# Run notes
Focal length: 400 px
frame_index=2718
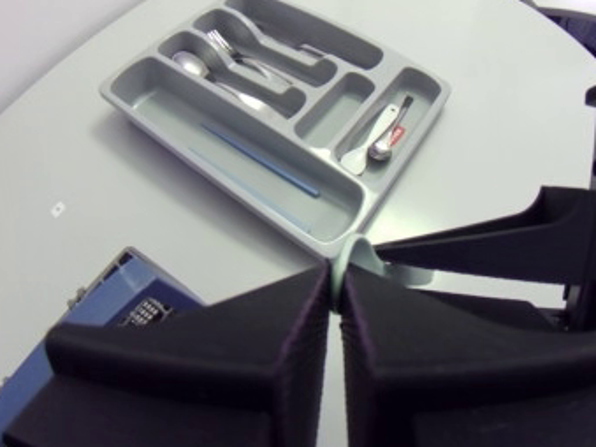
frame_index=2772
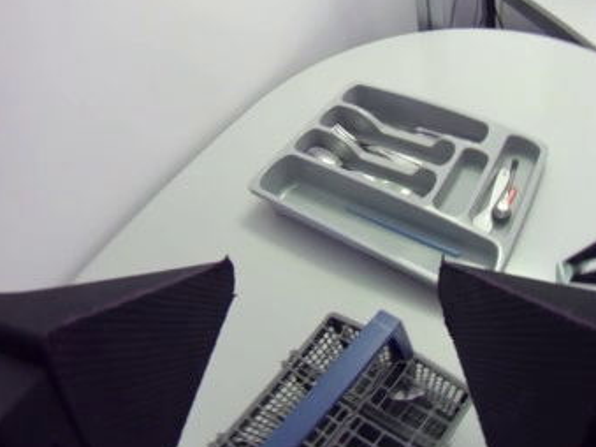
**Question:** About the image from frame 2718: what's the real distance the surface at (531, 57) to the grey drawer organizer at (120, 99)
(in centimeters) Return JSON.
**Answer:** {"result_cm": 63.8}

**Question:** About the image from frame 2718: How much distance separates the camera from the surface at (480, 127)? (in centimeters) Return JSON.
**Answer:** {"result_cm": 46.7}

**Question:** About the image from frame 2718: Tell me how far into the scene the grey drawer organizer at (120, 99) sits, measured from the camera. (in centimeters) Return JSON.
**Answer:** {"result_cm": 46.3}

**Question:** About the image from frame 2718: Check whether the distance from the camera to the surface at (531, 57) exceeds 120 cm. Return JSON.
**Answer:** {"result": false}

